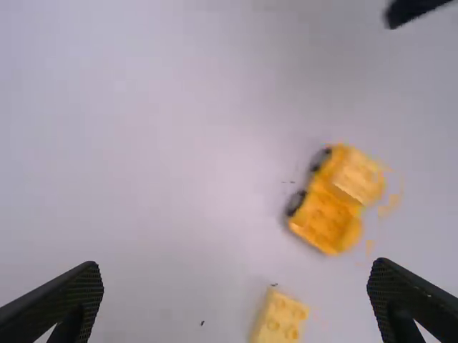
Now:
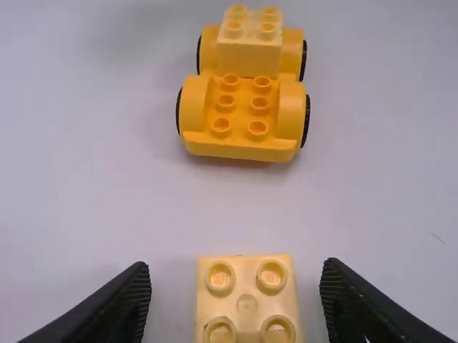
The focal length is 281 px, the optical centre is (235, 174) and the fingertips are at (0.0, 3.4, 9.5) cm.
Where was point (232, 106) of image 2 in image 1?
[320, 219]
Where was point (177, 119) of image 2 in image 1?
[291, 211]
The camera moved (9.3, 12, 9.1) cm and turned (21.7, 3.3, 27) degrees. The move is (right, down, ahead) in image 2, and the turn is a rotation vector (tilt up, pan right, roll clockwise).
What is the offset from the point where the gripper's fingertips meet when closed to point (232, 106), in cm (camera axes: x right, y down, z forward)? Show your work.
Match in image 1: (320, 219)
Lens distortion: small
With the camera's turn undone = (320, 219) rotated by (-21.7, -3.3, -27) degrees = (350, 287)
Parallax in y = 287 - 106 = 181 px
Pixels from centre = 287 - 174 = 113 px
Depth = (focal length * move down - pixels from centre * move ahead) / parallax = (281 * 12 - 113 * 9.1) / 181 = (3372 - 1028.3) / 181 = 2343.7 / 181 = 12.9 cm
Right of the camera = (x - centre x) * depth / focal length = (232 - 235) * 12.9 / 281 = -0.1 cm
Down from the camera = (y - centre y) * depth / focal length = (106 - 174) * 12.9 / 281 = -3.1 cm
From the fingertips = (right, down, depth) - fingertips = (-0.1, -3.1, 12.9) - (0.0, 3.4, 9.5) = (-0.1, -6.5, 3.4) cm
Is that point where the fingertips would close? no
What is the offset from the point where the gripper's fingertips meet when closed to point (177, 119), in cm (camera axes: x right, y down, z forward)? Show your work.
Match in image 1: (291, 211)
Lens distortion: small
With the camera's turn undone = (291, 211) rotated by (-21.7, -3.3, -27) degrees = (318, 295)
Parallax in y = 295 - 119 = 176 px
Pixels from centre = 295 - 174 = 121 px
Depth = (focal length * move down - pixels from centre * move ahead) / parallax = (281 * 12 - 121 * 9.1) / 176 = (3372 - 1101.1) / 176 = 2270.9 / 176 = 12.9 cm
Right of the camera = (x - centre x) * depth / focal length = (177 - 235) * 12.9 / 281 = -2.7 cm
Down from the camera = (y - centre y) * depth / focal length = (119 - 174) * 12.9 / 281 = -2.5 cm
From the fingertips = (right, down, depth) - fingertips = (-2.7, -2.5, 12.9) - (0.0, 3.4, 9.5) = (-2.7, -5.9, 3.4) cm
Is that point where the fingertips would close? no
